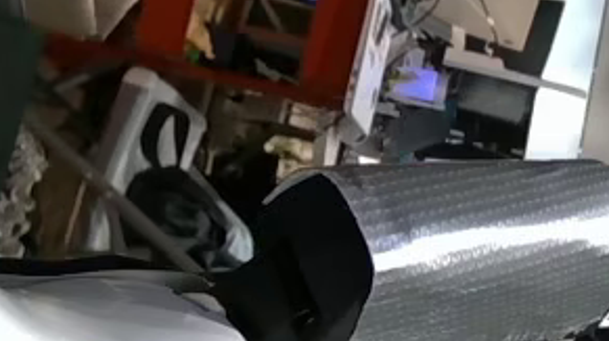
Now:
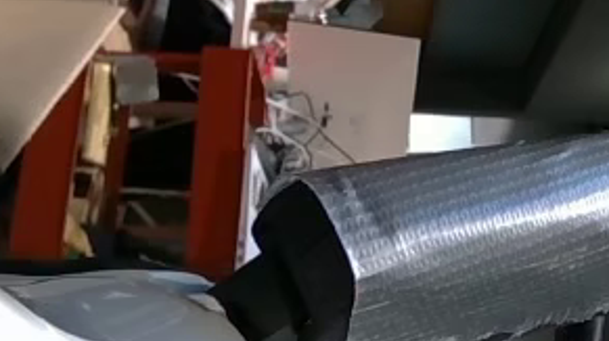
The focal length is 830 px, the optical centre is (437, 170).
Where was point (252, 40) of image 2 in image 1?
out of view
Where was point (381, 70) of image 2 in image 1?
out of view
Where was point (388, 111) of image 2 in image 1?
out of view
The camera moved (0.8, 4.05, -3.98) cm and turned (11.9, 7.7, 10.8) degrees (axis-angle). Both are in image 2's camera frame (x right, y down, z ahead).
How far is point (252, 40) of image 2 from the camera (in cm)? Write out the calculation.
Match in image 1: out of view, so can't triangulate
Depth by eye ≈ 200.5 cm
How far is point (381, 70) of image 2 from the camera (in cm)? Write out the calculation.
Match in image 1: out of view, so can't triangulate
Depth by eye ≈ 199.8 cm
